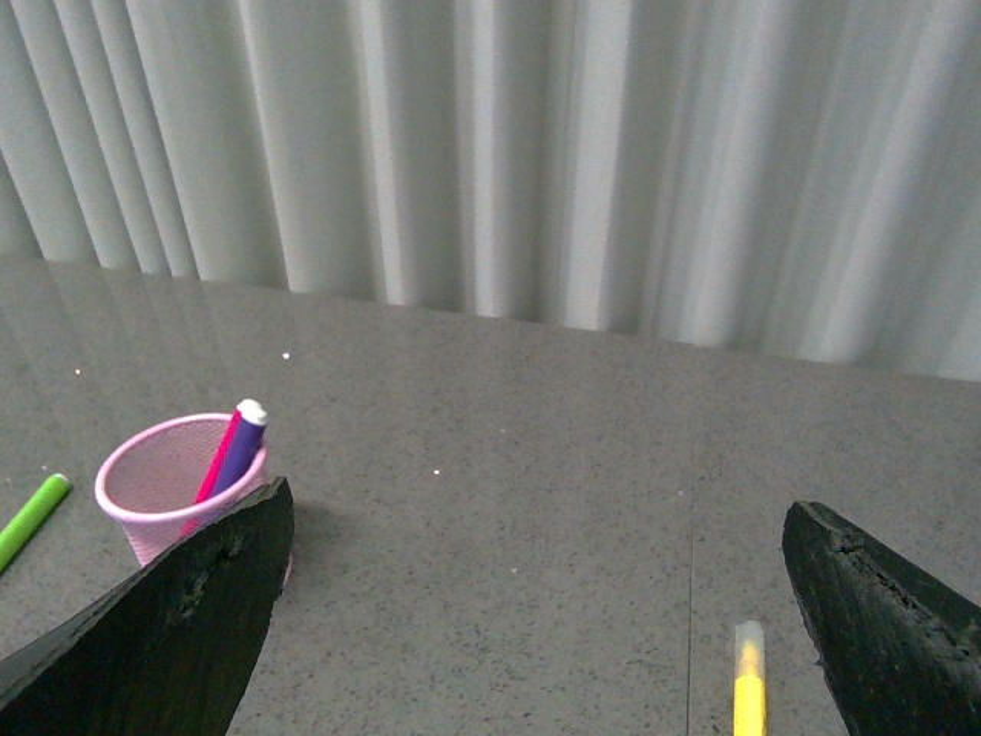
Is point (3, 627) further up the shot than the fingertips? no
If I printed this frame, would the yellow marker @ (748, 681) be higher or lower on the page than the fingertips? lower
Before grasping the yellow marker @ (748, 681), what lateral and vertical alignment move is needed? 12.7 centimetres right, 22.8 centimetres down
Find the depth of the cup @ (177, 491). 37.7 centimetres
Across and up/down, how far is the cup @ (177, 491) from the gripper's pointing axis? 20.4 centimetres left, 18.2 centimetres down
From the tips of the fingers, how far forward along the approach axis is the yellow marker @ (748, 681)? 11.9 centimetres
